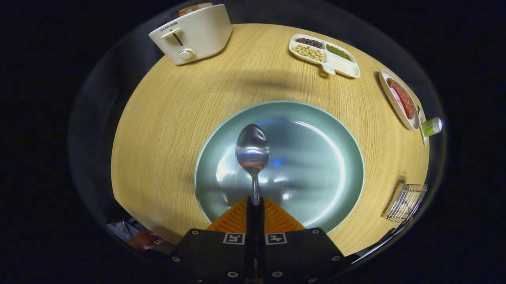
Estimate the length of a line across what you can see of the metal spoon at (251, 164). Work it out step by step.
Real size ~ 3.2 cm
Edges: (239, 164), (266, 164)
Size in pixels = 266 - 239 = 27 px
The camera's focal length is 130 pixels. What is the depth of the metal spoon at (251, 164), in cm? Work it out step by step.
Distance from the camera = focal length * real size / size in pixels = 130 * 3.2 / 27 = 15.4 cm
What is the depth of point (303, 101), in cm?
17.9
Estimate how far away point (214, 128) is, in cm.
18.2
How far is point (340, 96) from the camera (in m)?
0.17
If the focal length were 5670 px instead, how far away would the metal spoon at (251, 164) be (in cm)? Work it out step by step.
Distance from the camera = focal length * real size / size in pixels = 5670 * 3.2 / 27 = 672.0 cm
